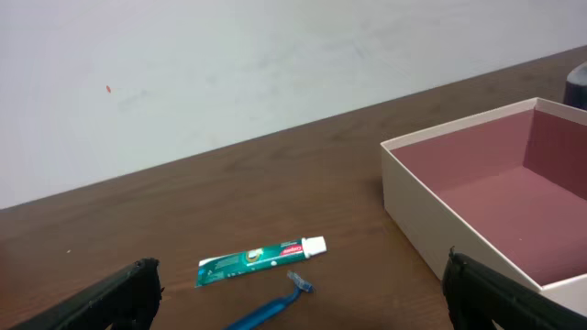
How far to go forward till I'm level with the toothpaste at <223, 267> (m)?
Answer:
About 0.170 meters.
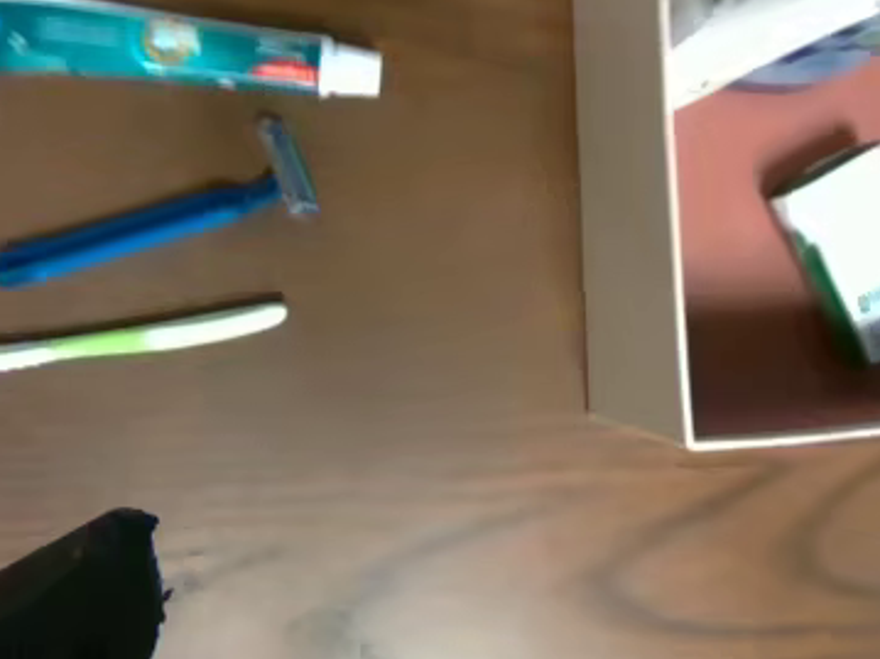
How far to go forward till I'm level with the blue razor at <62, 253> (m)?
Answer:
About 0.185 meters.
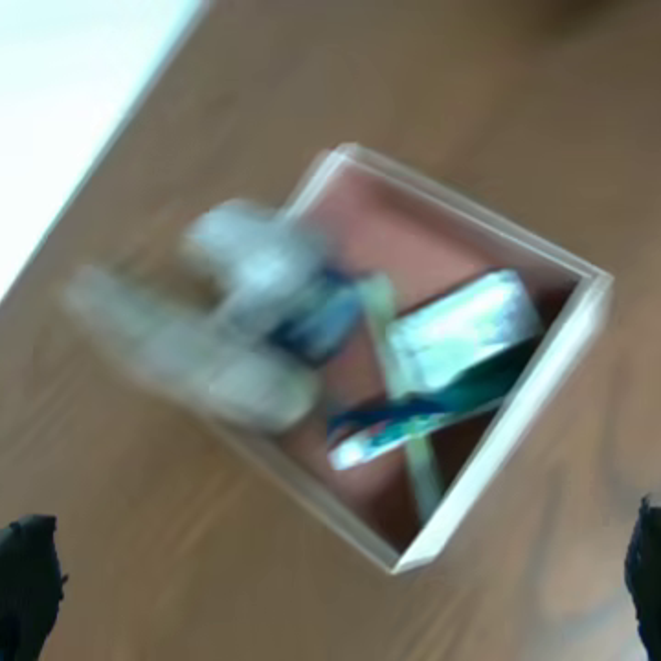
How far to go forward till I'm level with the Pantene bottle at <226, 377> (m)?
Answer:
About 0.212 meters.
